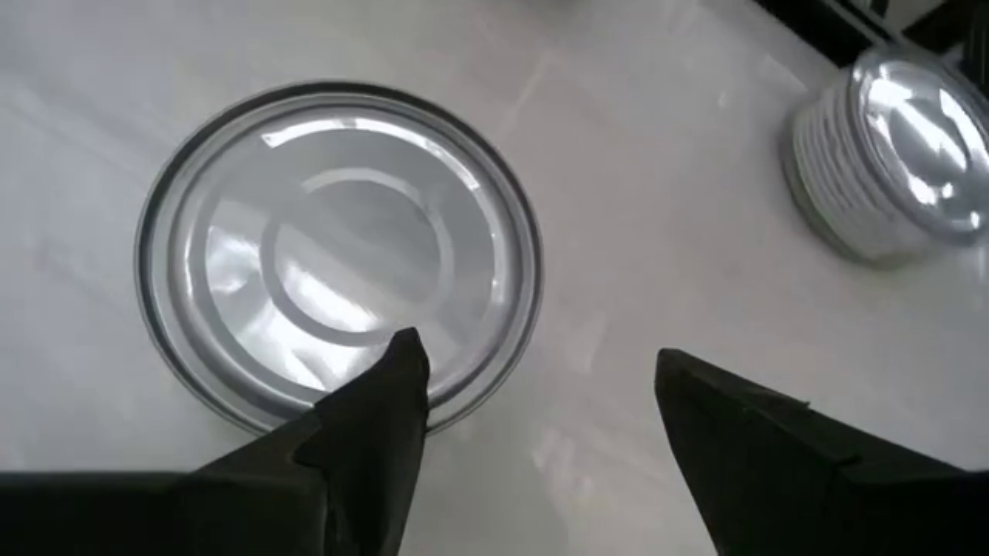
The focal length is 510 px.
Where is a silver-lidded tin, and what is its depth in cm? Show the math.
Pixel: (884, 138)
Opposite edges: (885, 48), (885, 263)
Size in pixels = 263 - 48 = 215 px
Actual size ≈ 8.6 cm
Distance = focal length · actual size / size in pixels = 510 · 8.6 / 215 = 20.4 cm
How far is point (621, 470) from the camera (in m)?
0.14
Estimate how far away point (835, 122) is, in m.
0.19
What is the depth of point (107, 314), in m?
0.11
